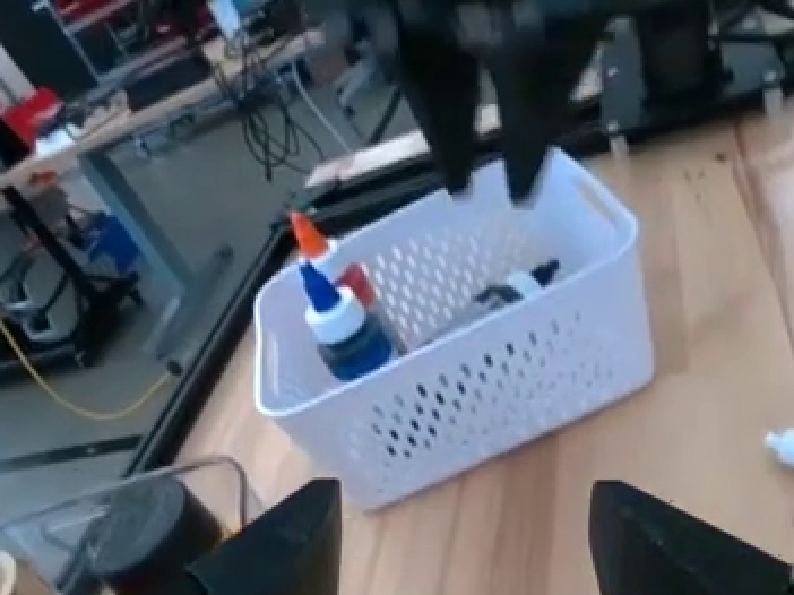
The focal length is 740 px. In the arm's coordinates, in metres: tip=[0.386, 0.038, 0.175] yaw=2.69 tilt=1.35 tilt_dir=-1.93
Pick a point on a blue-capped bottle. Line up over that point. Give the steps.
Blue-capped bottle: pixel (356, 347)
Spot straight below the gripper: below the image
Error right in the image ≈ -0.073 m
Error up in the image ≈ 0.229 m
Image right, in the arm's axes = (cos(yaw), sin(yaw)) = (cos(2.69), sin(2.69)) = (-0.900, 0.436)
Image up, in the arm's axes = (-sin(yaw), cos(yaw)) = (-0.436, -0.900)
Move = error right × image right + error up × image up = -0.073 × (-0.900, 0.436) + 0.229 × (-0.436, -0.900) = (-0.034, -0.238) m
New position = tip + move = (0.386, 0.038) + (-0.034, -0.238) = (0.352, -0.200) m
Length of the move = √((-0.034)² + (-0.238)²) = 0.240 m
Lined up to begin with (within 0.02 m)? 0.240 ≥ 0.02, so no
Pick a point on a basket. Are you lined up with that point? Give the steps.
Basket: pixel (496, 381)
Spot straight below the gripper: below the image
Error right in the image ≈ -0.015 m
Error up in the image ≈ 0.209 m
Image right, in the arm's axes = (cos(yaw), sin(yaw)) = (cos(2.69), sin(2.69)) = (-0.900, 0.436)
Image up, in the arm's axes = (-sin(yaw), cos(yaw)) = (-0.436, -0.900)
Move = error right × image right + error up × image up = -0.015 × (-0.900, 0.436) + 0.209 × (-0.436, -0.900) = (-0.078, -0.195) m
New position = tip + move = (0.386, 0.038) + (-0.078, -0.195) = (0.308, -0.157) m
Length of the move = √((-0.078)² + (-0.195)²) = 0.210 m
Lined up (within 0.02 m)? 0.210 ≥ 0.02, so no
